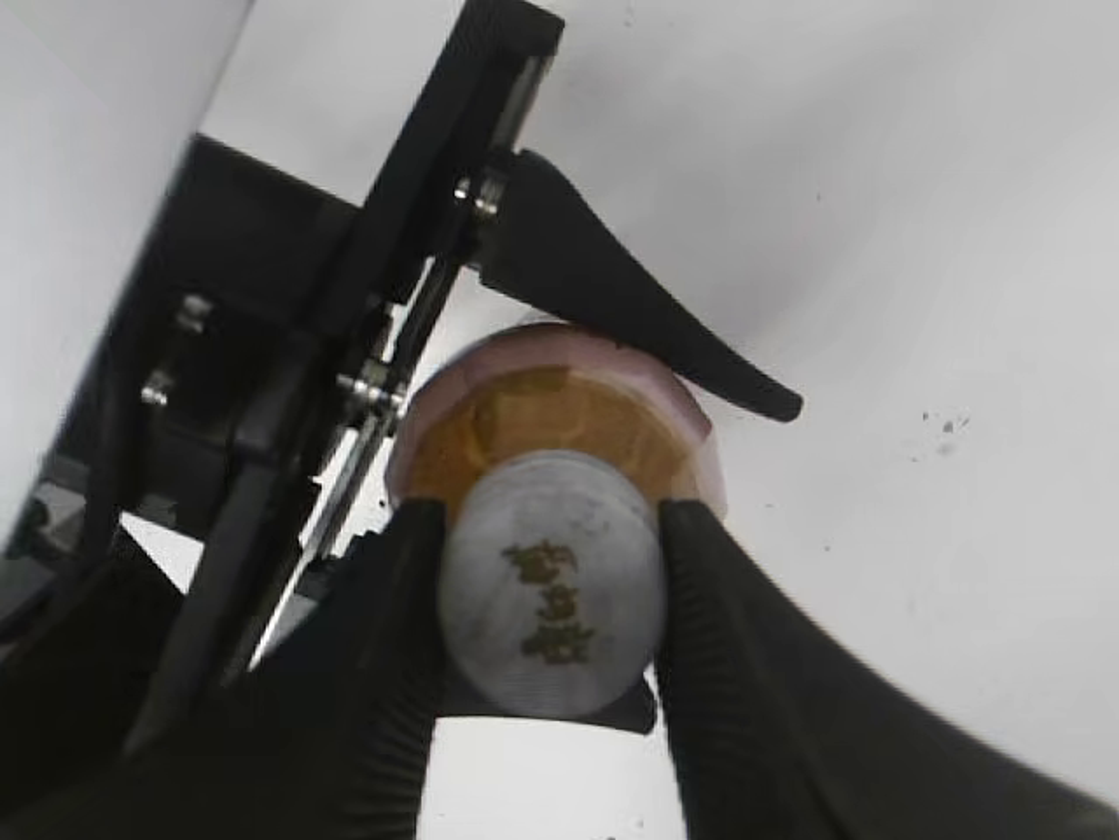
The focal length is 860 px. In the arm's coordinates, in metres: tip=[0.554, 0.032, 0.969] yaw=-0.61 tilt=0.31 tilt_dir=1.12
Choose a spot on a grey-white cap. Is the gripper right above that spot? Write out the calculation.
Grey-white cap: pixel (555, 604)
Going straight down, the gripper lands at: (555, 568)
Offset right in the image: about 0.000 m
Offset up in the image: about 0.003 m
Image right, in the arm's axes = (cos(yaw), sin(yaw)) = (cos(-0.61), sin(-0.61)) = (0.820, -0.573)
Image up, in the arm's axes = (-sin(yaw), cos(yaw)) = (0.573, 0.820)
Move = offset right * image right + offset up * image up = 0.000 * (0.820, -0.573) + 0.003 * (0.573, 0.820) = (0.002, 0.002) m
New position = tip + move = (0.554, 0.032) + (0.002, 0.002) = (0.556, 0.034) m
Length of the move = sqrt(0.002^2 + 0.002^2) = 0.003 m
Lined up (within 0.02 m)? 0.003 < 0.02, so yes
